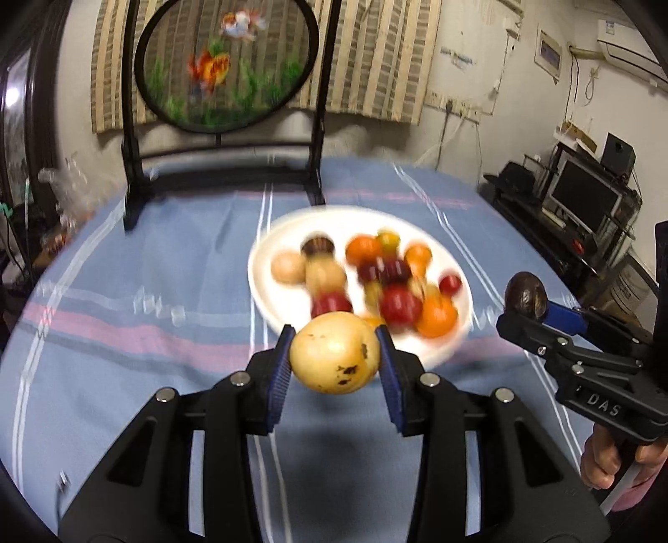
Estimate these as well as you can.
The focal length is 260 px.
- Is the spot at <466, 68> further away from the camera than the spot at <274, 334>?
- yes
- Is the spot at <161, 322> further away from the camera than the spot at <170, 99>?
- no
- Is the spot at <137, 275> further away from the camera than the spot at <375, 46>?
- no
- What's the z-distance of the spot at <431, 167> from the camera?
- The camera is 109.1 centimeters from the spot at <431, 167>.
